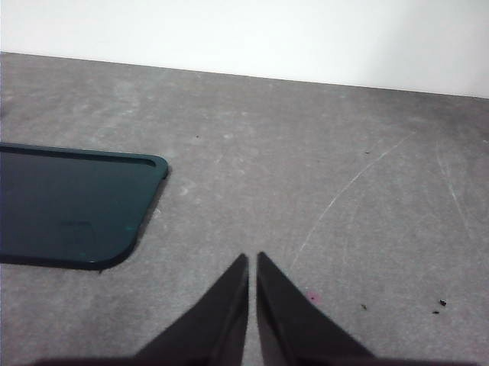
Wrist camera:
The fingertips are 114 mm off the table.
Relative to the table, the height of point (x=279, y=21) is 105 mm.
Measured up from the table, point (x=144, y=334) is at 0 mm.
